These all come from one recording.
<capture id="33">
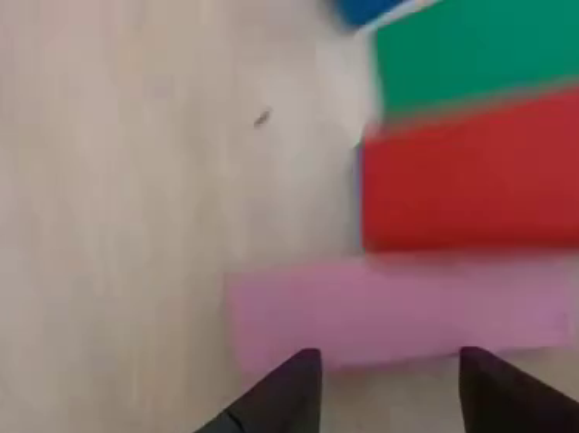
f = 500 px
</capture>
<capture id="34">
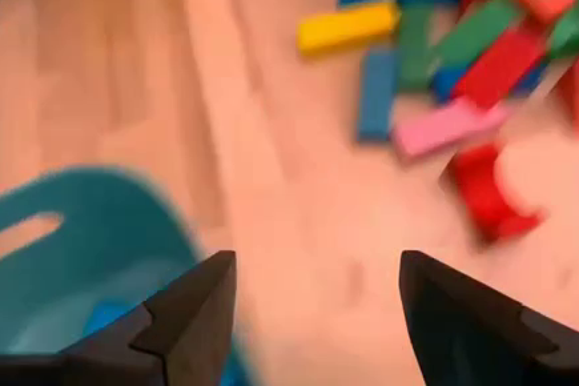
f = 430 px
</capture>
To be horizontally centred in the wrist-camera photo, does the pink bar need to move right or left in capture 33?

Left.

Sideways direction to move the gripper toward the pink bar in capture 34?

Right.

